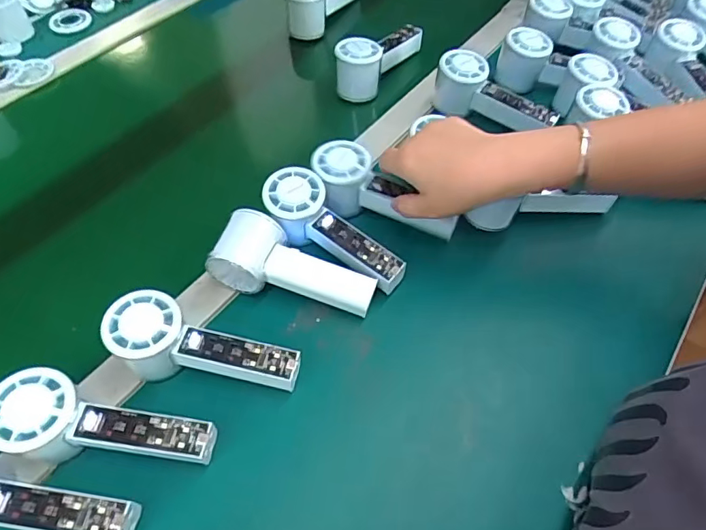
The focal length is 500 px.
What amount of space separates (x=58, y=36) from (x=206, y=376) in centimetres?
59.9

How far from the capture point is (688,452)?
0.244 metres

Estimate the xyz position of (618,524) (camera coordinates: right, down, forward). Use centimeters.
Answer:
(13.5, 13.2, 25.1)

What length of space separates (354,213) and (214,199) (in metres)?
0.399

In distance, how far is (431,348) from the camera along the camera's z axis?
47.2 cm

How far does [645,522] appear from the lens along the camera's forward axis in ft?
0.780

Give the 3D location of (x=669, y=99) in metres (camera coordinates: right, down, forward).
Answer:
(0.383, -0.200, 0.595)

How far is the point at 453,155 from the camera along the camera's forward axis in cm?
41.2

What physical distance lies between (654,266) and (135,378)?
0.510 metres

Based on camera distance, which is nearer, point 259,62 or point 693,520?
point 693,520

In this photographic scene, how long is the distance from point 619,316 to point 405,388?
242mm

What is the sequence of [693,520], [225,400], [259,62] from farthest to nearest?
[259,62] > [225,400] > [693,520]

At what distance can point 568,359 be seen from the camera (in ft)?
1.575

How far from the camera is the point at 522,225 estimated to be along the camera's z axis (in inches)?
20.36

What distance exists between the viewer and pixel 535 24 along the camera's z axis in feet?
2.094

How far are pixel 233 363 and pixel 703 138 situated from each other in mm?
405

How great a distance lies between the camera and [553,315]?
0.507m

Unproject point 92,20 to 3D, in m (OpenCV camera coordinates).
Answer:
(-0.378, -0.355, 0.747)

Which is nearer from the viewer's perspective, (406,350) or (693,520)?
(693,520)

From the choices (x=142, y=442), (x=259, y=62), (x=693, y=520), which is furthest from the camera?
(x=259, y=62)

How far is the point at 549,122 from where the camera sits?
57.5cm

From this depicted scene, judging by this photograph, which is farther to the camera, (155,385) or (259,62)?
(259,62)

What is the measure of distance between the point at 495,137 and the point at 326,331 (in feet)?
0.726
